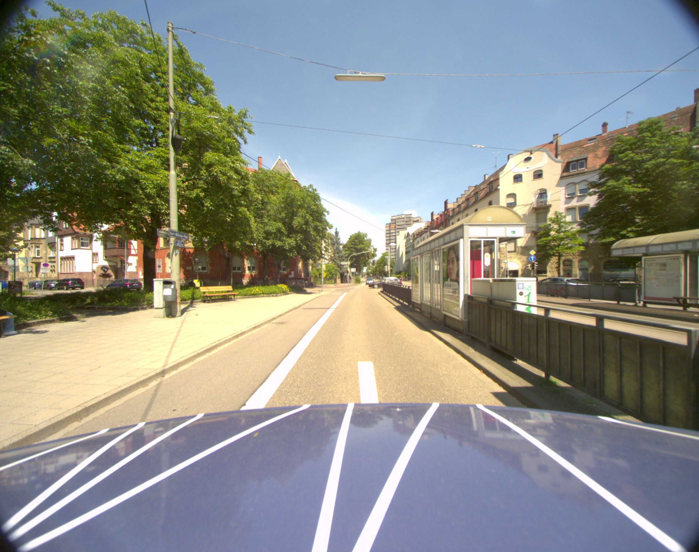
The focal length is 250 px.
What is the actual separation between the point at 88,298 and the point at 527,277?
4601 centimetres

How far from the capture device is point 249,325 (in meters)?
8.43

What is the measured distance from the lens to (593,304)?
12138 millimetres

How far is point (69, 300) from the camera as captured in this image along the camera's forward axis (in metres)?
11.8

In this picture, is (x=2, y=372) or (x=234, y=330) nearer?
(x=2, y=372)

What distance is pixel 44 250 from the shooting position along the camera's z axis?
45.7 meters

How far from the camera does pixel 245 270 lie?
3589 cm

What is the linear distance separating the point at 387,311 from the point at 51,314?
1123cm

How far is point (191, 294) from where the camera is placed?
13088 mm

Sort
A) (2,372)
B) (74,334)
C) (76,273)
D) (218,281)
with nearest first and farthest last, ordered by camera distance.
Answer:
(2,372)
(74,334)
(218,281)
(76,273)

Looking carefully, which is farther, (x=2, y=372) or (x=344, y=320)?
(x=344, y=320)

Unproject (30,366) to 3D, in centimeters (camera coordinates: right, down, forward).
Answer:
(-555, 157, 440)

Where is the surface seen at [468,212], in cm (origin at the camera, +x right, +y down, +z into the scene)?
(2387, -1268, 5008)

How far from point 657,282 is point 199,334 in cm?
1686

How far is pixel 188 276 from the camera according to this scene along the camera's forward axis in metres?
31.0

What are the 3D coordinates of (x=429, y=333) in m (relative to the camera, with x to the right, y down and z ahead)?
(2.20, 1.56, 6.79)

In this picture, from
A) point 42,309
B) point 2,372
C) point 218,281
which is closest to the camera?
point 2,372

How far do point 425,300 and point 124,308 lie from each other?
1230 centimetres

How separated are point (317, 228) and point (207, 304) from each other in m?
11.2

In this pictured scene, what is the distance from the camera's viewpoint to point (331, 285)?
137 feet

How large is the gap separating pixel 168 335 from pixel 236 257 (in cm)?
3093

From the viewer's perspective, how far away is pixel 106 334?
6712 millimetres

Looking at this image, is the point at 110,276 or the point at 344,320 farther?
the point at 110,276
